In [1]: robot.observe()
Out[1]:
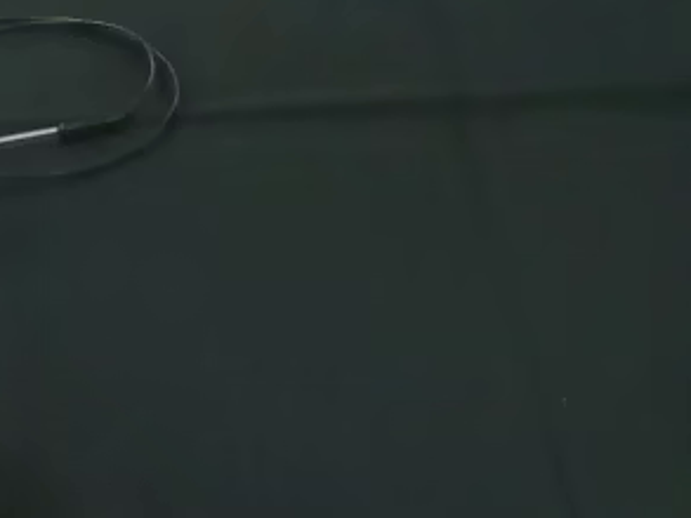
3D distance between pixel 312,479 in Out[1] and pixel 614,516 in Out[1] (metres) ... 0.123
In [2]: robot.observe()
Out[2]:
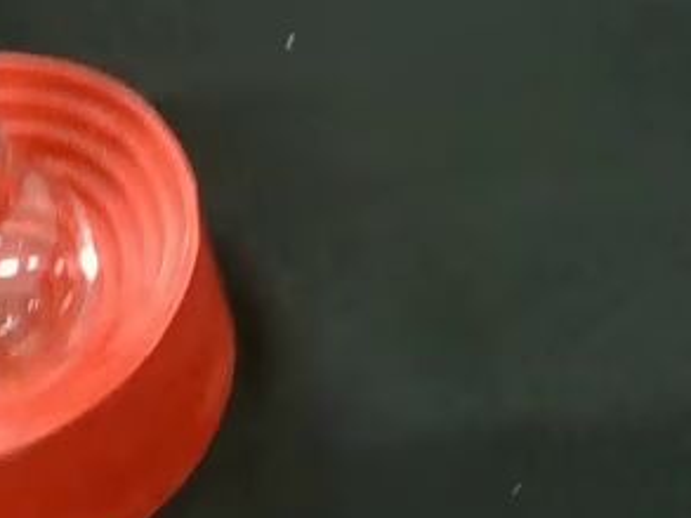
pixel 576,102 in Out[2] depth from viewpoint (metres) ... 0.337
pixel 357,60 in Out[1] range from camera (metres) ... 0.826
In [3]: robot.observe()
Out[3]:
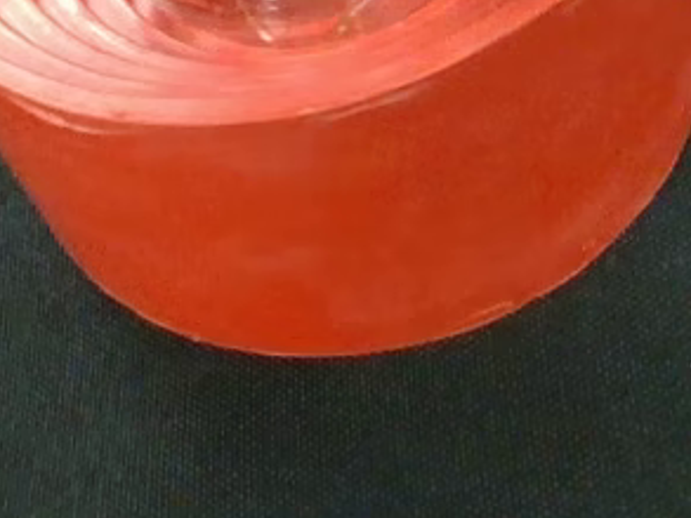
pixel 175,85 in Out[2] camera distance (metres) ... 0.347
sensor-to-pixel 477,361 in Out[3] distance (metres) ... 0.167
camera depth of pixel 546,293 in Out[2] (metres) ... 0.308
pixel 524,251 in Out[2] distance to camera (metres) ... 0.315
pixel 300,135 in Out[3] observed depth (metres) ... 0.132
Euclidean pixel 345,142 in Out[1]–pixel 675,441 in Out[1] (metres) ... 0.240
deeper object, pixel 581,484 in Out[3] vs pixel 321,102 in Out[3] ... pixel 581,484 in Out[3]
